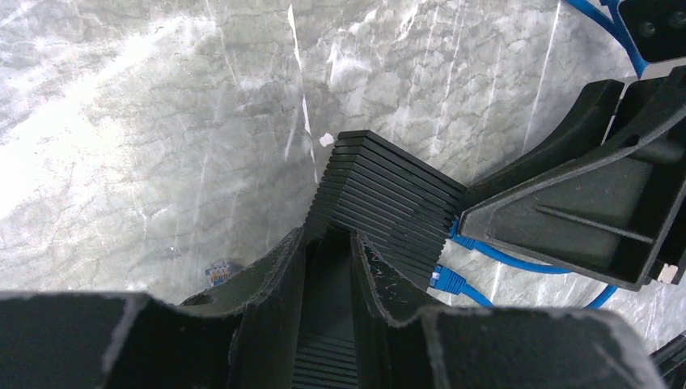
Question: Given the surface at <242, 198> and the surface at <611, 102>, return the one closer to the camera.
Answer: Closer: the surface at <242, 198>

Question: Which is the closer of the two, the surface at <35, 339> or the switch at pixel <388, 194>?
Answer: Should be the surface at <35, 339>.

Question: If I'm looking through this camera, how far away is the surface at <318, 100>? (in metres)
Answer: 0.167 m.

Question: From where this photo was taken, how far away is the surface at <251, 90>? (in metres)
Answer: Depth: 0.153 m.

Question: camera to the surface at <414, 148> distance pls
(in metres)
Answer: The camera is 0.194 m from the surface at <414, 148>.

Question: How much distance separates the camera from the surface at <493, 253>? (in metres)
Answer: Close to 0.219 m.

